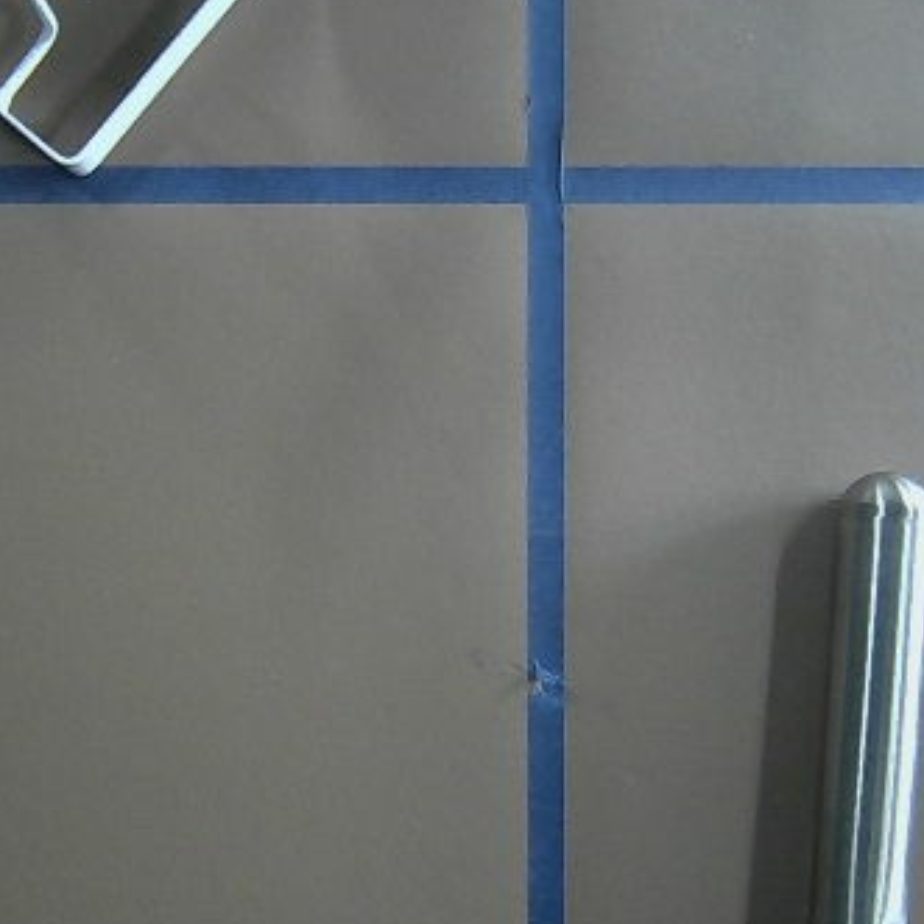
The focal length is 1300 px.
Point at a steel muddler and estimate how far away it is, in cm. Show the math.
Position in the image: (861, 833)
Opposite edges: (821, 818), (913, 826)
Size in the image = √((913 − 821)² + (826 − 818)²) = 92 px
True size ≈ 2.3 cm
Distance = focal length × true size / size in the image = 1300 × 2.3 / 92 = 32.5 cm
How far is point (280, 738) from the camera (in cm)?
34.7
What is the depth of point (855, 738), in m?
0.338
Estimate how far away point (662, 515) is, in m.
0.348
